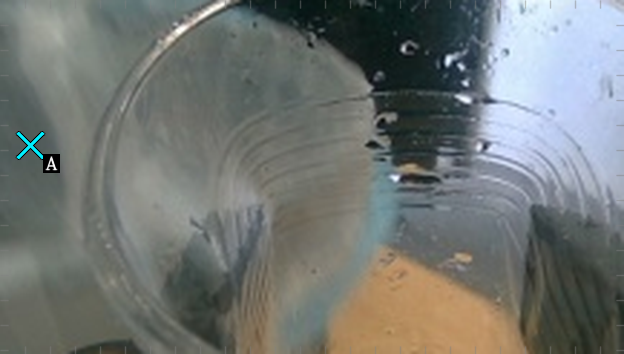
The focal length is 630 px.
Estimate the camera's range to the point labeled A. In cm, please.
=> 31.1
